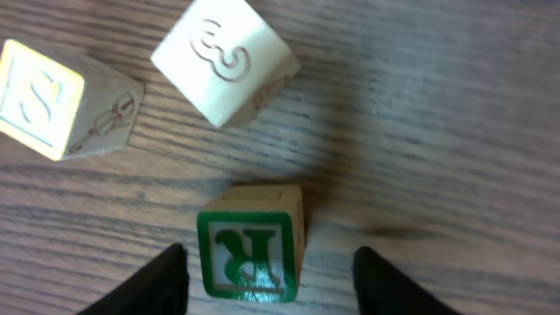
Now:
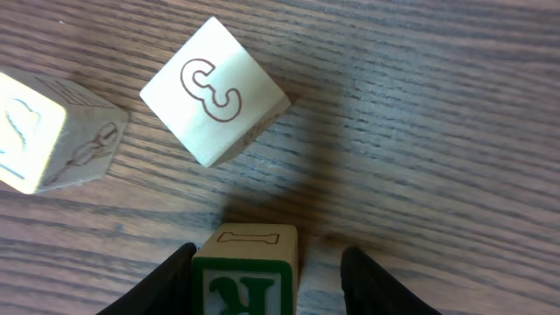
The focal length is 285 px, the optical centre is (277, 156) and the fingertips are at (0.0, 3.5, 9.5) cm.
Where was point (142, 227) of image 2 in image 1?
[162, 194]
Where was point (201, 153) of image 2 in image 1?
[212, 114]
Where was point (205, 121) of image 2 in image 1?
[215, 82]
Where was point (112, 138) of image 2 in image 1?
[129, 109]
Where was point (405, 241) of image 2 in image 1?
[420, 202]
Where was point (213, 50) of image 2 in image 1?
[219, 9]
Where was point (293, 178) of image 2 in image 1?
[305, 142]
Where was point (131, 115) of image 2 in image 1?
[146, 86]
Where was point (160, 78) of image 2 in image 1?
[170, 41]
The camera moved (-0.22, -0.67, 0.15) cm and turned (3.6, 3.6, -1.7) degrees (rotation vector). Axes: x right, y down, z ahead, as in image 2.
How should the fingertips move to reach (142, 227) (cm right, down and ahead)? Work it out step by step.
Match in image 1: (162, 194)
Lens distortion: small
Corrected for the turn = (162, 194) rotated by (-3.6, -3.6, 1.7) degrees = (138, 210)
Disparity in y = 210 - 227 = -17 px
Pixels from centre = 210 - 156 = 54 px
Depth = (focal length × move down - pixels from centre × move ahead) / disparity = (285 × (-0.67) - 54 × 0.15) / (-17) = (-190.95 - 8.1) / (-17) = -199.05 / (-17) = 11.7 cm
Right of the camera = (x - centre x) × depth / focal length = (142 - 277) × 11.7 / 285 = -5.5 cm
Down from the camera = (y - centre y) × depth / focal length = (227 - 156) × 11.7 / 285 = 2.9 cm
From the fingertips = (right, down, depth) - fingertips = (-5.5, 2.9, 11.7) - (0.0, 3.5, 9.5) = (-5.5, -0.6, 2.2) cm
Between the fingers? no
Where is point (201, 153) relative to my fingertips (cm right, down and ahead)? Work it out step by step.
Match in image 1: (212, 114)
Lens distortion: small
Corrected for the turn = (212, 114) rotated by (-3.6, -3.6, 1.7) degrees = (194, 129)
Disparity in y = 129 - 153 = -24 px
Pixels from centre = 129 - 156 = -27 px
Depth = (focal length × move down - pixels from centre × move ahead) / disparity = (285 × (-0.67) - (-27) × 0.15) / (-24) = (-190.95 - (-4.05)) / (-24) = -186.9 / (-24) = 7.8 cm
Right of the camera = (x - centre x) × depth / focal length = (201 - 277) × 7.8 / 285 = -2.1 cm
Down from the camera = (y - centre y) × depth / focal length = (153 - 156) × 7.8 / 285 = -0.1 cm
From the fingertips = (right, down, depth) - fingertips = (-2.1, -0.1, 7.8) - (0.0, 3.5, 9.5) = (-2.1, -3.6, -1.7) cm
Between the fingers? no
